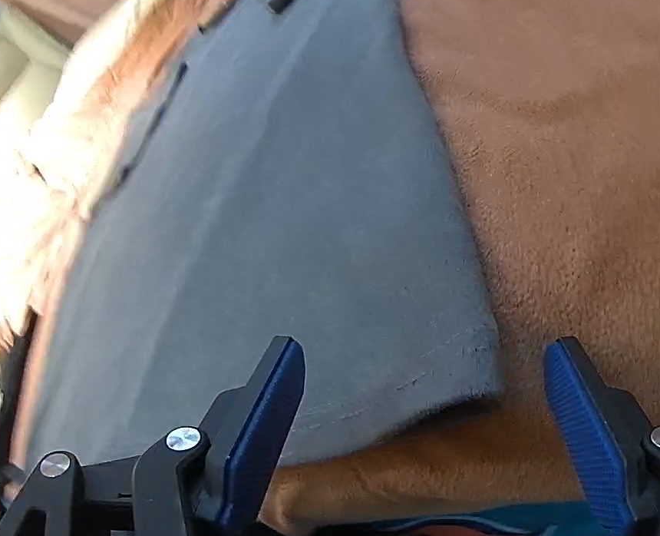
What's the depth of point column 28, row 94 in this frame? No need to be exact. 163 centimeters
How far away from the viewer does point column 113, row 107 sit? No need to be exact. 115 centimeters
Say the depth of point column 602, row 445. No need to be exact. 8 centimeters
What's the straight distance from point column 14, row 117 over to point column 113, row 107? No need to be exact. 79 centimeters
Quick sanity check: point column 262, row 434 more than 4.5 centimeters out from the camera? yes
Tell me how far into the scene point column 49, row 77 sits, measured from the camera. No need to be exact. 175 centimeters
